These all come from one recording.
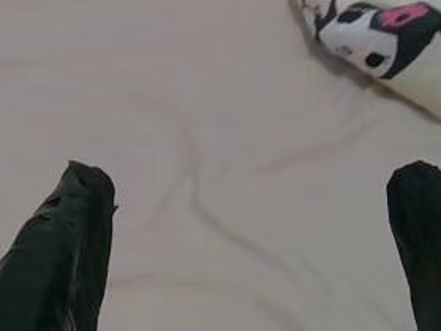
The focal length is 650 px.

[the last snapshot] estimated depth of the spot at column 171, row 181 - 0.556 m
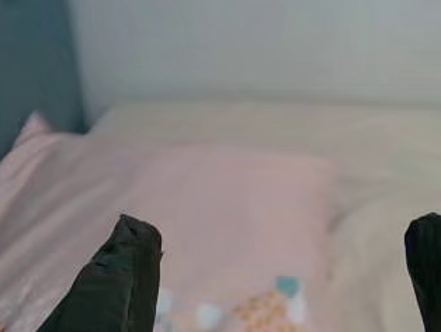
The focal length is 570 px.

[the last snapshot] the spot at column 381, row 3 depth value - 0.887 m
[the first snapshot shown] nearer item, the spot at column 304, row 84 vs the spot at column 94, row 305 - The spot at column 94, row 305
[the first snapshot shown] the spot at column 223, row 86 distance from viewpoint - 0.632 m
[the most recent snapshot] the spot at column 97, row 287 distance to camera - 0.081 m
